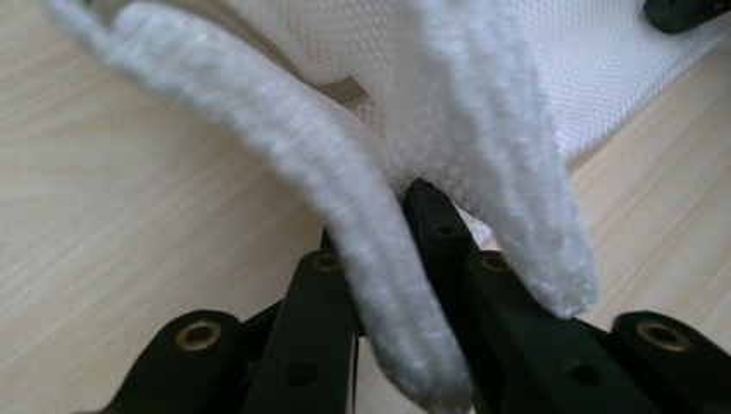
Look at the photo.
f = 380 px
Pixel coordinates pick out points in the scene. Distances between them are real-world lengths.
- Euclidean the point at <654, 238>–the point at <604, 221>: 1.0 inches
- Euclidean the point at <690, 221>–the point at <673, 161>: 1.2 inches
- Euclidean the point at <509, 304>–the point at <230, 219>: 4.0 inches
